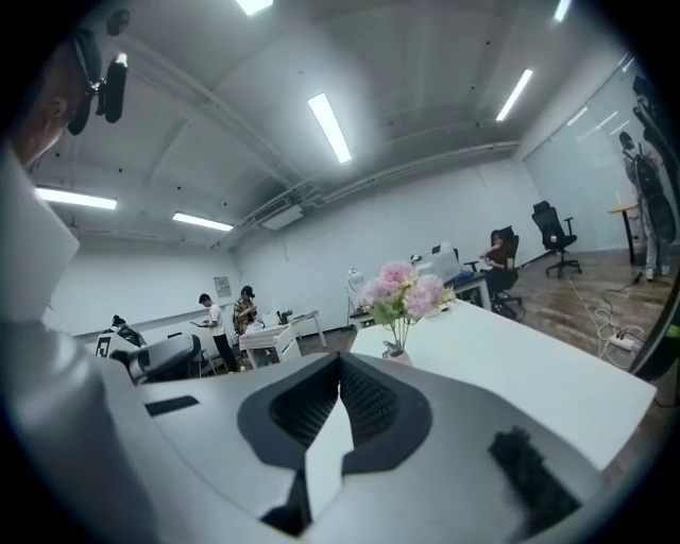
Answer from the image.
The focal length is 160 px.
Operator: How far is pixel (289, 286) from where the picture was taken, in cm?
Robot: 397.9 cm
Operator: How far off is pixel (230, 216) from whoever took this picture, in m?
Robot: 3.307 m
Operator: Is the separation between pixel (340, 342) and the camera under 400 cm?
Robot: yes
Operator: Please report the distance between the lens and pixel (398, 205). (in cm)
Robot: 328.0 cm
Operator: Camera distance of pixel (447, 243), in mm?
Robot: 2458 mm
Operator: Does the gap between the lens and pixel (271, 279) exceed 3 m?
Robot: yes
